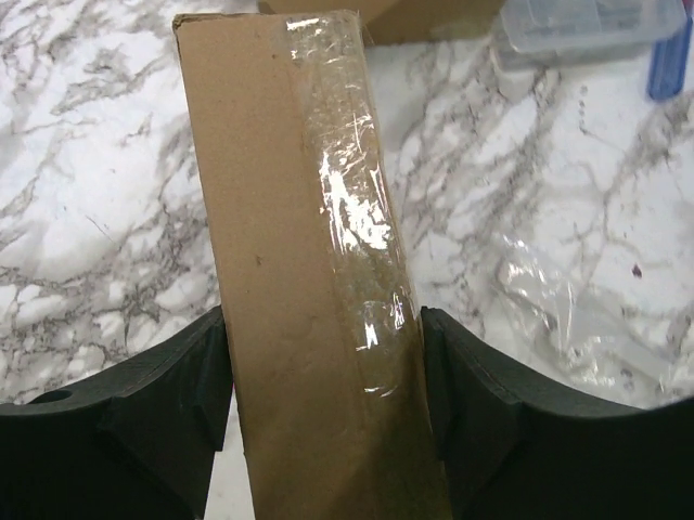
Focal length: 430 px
distance from camera to the box at (272,163), in centimetres? A rough figure will do. Tell me briefly.
Answer: Approximately 14 cm.
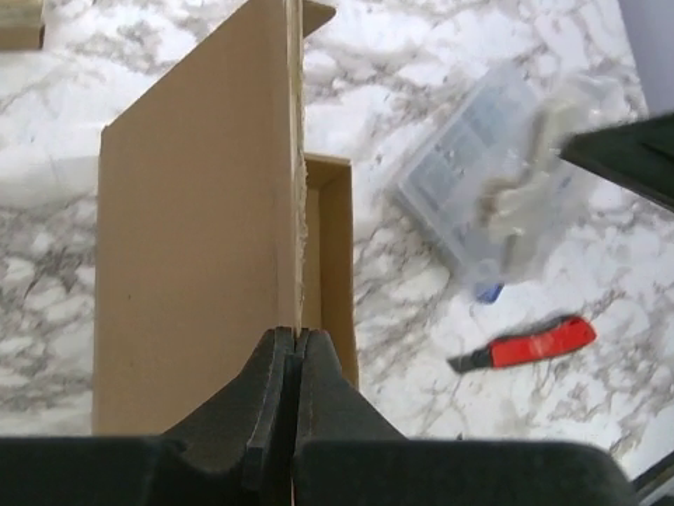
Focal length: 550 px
distance from camera to the lid at (201,238), in centimetres? A rough figure will do. Tell me briefly.
Answer: Approximately 21 cm.
